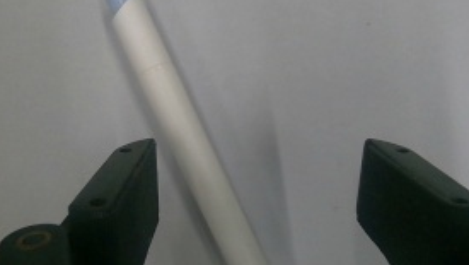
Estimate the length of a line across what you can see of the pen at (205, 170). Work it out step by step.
Actual size: about 1.3 cm
Endpoints: (185, 180), (219, 164)
Size in pixels = sqrt((219 - 185)^2 + (180 - 164)^2) = 38 px
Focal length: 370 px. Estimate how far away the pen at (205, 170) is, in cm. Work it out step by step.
Distance from the camera = focal length * actual size / size in pixels = 370 * 1.3 / 38 = 12.7 cm
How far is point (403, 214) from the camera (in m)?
0.081
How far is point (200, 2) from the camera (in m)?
0.133
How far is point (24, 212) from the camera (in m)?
0.128
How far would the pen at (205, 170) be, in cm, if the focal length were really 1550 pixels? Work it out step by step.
Distance from the camera = focal length * actual size / size in pixels = 1550 * 1.3 / 38 = 53.0 cm
